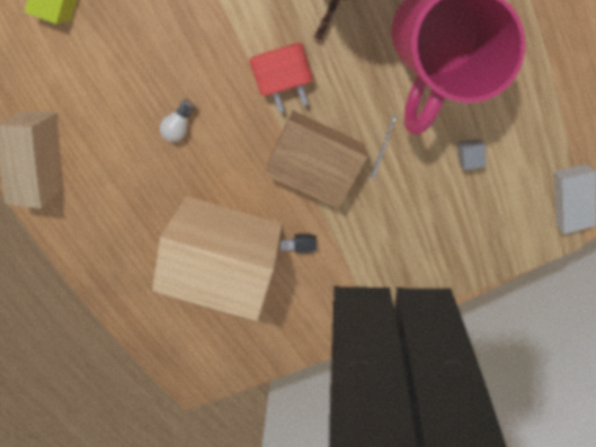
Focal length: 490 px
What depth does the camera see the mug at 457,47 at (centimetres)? Roughly 33.8 cm.
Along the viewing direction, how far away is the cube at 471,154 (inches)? About 14.2 in.
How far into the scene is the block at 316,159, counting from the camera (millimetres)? It's roughly 356 mm from the lens.
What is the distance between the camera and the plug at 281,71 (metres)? Estimated at 0.339 m.
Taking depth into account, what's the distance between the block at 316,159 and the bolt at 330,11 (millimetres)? It comes to 109 mm.
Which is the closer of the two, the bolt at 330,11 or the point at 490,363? That's the bolt at 330,11.
